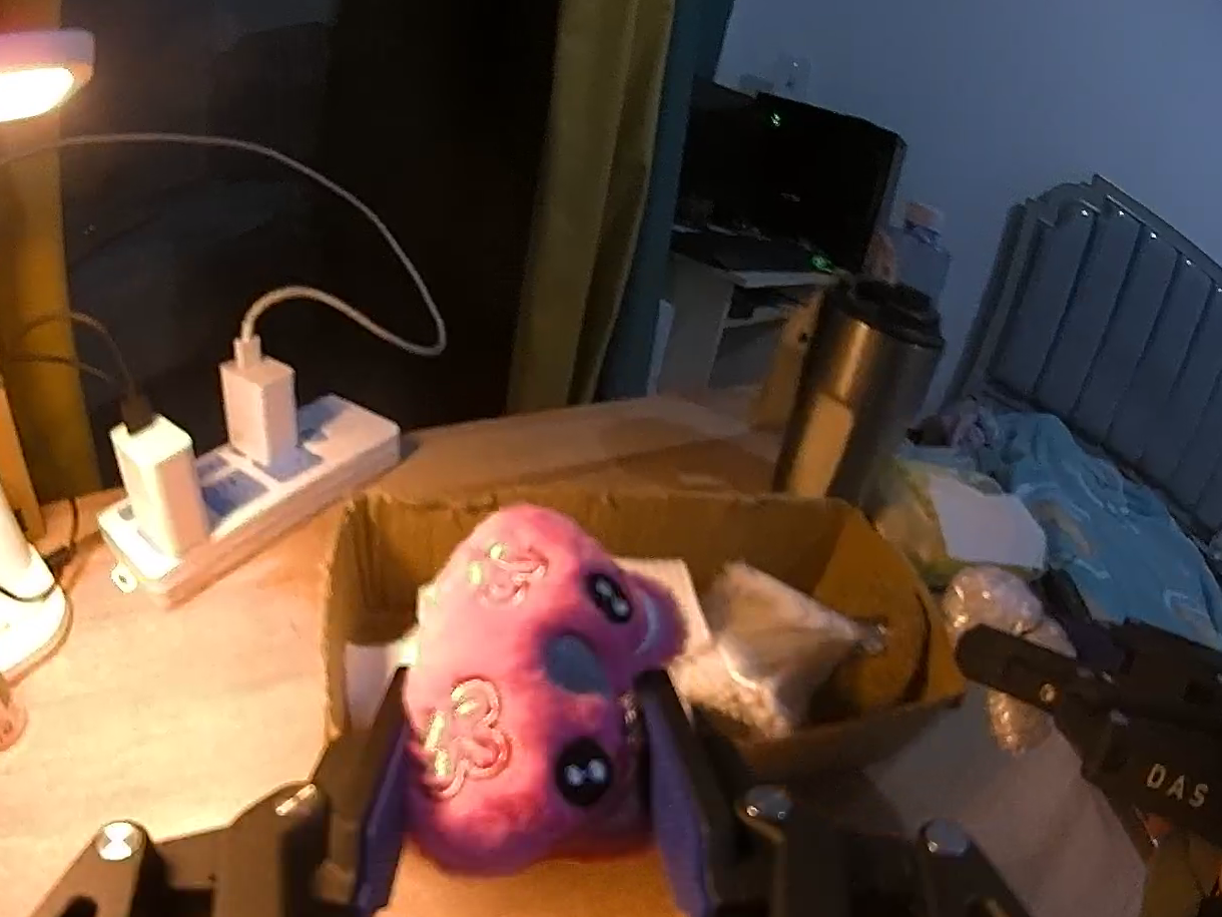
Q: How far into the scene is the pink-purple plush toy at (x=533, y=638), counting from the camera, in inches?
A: Roughly 4.0 in
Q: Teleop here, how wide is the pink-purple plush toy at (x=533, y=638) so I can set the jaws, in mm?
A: Roughly 39 mm
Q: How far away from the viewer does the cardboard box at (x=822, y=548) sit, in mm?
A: Roughly 312 mm
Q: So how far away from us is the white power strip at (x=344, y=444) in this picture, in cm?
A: Roughly 36.6 cm
